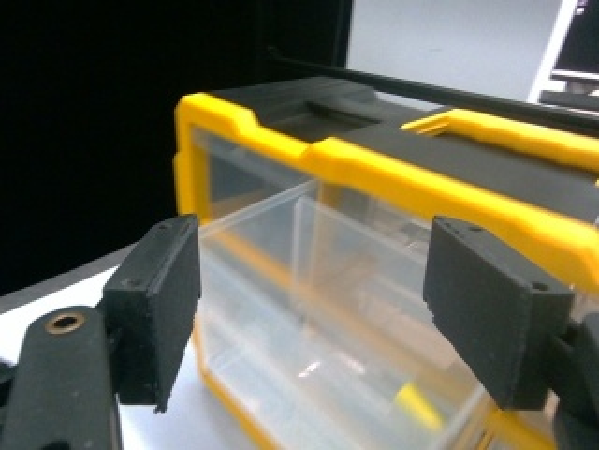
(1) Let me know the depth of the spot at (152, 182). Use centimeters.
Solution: 138.1 centimeters
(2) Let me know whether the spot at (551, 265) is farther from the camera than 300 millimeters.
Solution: no
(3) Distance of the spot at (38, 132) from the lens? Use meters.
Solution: 1.046 meters
